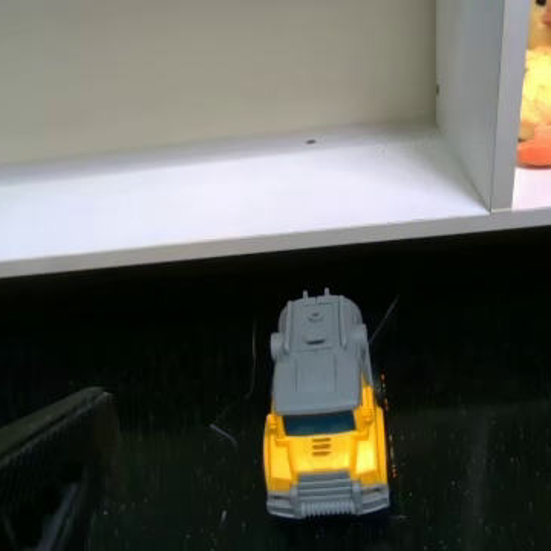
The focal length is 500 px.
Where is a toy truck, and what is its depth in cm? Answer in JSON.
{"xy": [326, 423], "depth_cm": 22.0}
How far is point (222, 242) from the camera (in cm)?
29.7
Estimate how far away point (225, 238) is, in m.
0.296
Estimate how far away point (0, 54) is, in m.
0.417
